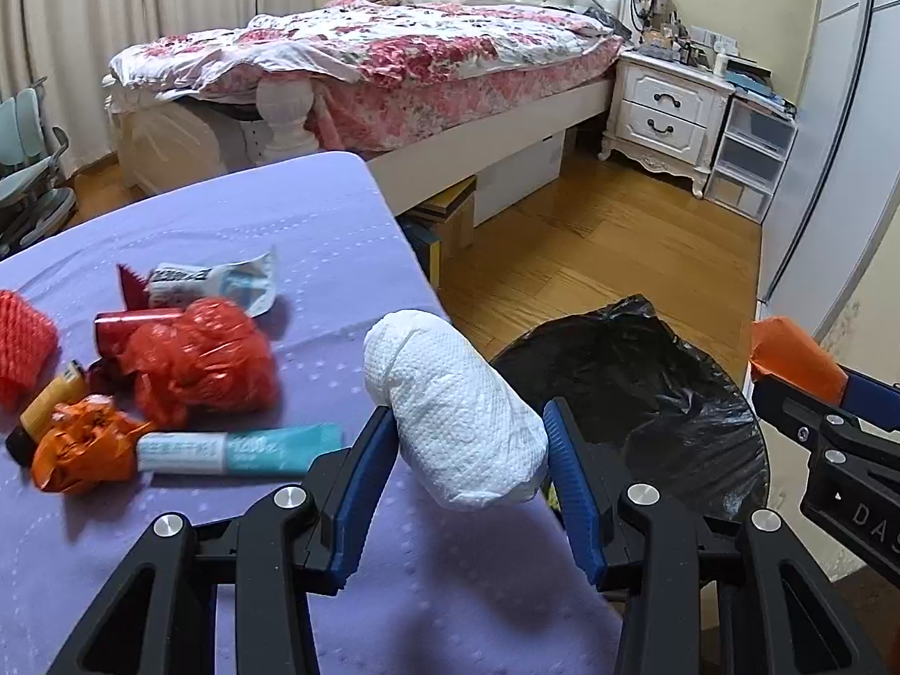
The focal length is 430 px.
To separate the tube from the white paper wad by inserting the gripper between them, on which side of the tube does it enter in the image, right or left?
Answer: right
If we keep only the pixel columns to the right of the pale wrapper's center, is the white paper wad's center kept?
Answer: yes
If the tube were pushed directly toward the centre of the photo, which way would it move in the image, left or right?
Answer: right
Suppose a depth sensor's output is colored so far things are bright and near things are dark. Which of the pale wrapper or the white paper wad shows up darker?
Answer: the white paper wad
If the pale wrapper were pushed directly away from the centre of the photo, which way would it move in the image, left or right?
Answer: left
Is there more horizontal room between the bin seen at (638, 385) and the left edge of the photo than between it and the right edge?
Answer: yes
